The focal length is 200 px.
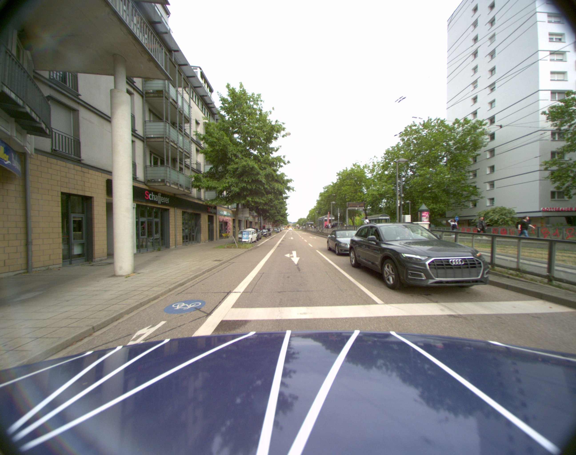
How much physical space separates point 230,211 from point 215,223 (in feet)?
20.6

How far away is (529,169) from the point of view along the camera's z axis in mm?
29194

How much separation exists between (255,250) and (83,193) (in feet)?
33.3

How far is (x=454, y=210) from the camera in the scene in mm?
35922

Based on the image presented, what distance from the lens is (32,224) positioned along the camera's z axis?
23.1ft

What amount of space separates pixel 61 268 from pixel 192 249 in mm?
7472

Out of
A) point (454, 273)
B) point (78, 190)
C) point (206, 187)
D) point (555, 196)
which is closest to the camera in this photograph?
point (454, 273)

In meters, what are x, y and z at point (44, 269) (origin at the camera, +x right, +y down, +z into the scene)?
(-8.88, 1.44, 7.34)

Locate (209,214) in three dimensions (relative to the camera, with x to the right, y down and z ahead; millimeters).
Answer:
(-8748, -1611, 22103)

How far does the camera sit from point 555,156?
28403mm

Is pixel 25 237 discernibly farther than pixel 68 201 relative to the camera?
No

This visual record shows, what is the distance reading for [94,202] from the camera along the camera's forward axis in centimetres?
928

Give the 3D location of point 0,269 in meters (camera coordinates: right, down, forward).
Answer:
(-8.92, 1.24, 6.26)

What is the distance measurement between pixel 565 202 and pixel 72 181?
51.7 metres

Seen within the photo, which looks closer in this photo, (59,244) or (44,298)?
(44,298)

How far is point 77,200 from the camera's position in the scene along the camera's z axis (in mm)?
8856

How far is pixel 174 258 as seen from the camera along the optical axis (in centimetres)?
1140

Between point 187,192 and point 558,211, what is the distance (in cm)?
4414

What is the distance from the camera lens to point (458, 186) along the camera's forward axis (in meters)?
34.0

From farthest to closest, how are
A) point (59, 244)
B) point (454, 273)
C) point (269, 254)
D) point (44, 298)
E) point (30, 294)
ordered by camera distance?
point (269, 254), point (59, 244), point (30, 294), point (44, 298), point (454, 273)

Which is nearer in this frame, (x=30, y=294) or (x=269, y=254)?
(x=30, y=294)

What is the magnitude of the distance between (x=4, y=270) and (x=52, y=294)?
3.11 meters

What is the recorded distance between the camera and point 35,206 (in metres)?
7.10
